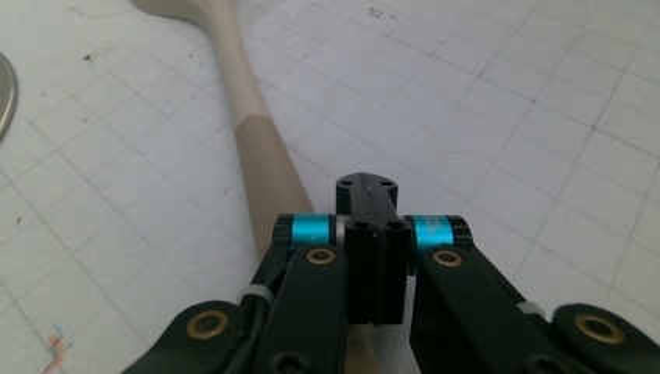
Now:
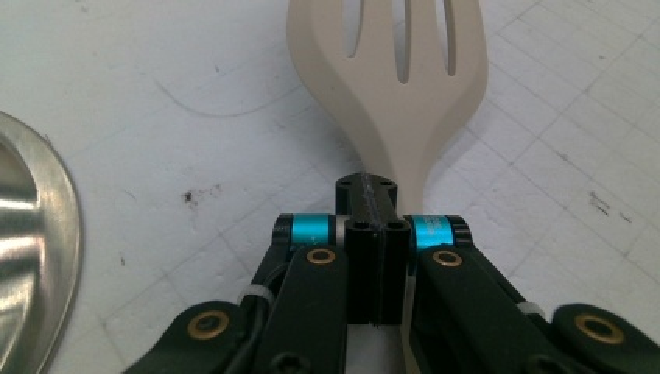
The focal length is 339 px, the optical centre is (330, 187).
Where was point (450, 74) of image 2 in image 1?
out of view
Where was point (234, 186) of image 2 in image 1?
[119, 48]
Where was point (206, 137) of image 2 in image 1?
[101, 28]
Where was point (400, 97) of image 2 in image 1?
out of view
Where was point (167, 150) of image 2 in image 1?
[74, 39]
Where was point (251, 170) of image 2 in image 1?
[131, 38]
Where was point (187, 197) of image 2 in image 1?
[88, 58]
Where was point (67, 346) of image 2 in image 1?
[10, 137]
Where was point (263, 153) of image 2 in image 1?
[140, 29]
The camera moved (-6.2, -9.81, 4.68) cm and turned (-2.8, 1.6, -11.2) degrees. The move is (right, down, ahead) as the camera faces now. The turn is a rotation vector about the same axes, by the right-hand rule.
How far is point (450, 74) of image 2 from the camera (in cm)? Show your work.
Match in image 1: out of view, so can't triangulate
Estimated depth: about 11.2 cm
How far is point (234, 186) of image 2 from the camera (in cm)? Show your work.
Match in image 1: (119, 48)
Lens distortion: small
Corrected for the turn = (119, 48) rotated by (2.8, -1.6, 11.2) degrees = (134, -16)
Parallax in y = -16 - 186 = -202 px
Pixels from centre = -16 - 187 = -203 px
Depth = (focal length * move down - pixels from centre * move ahead) / parallax = (339 * (-9.81) - (-203) * 4.68) / (-202) = (-3325.59 - (-950.04)) / (-202) = -2375.55 / (-202) = 11.8 cm
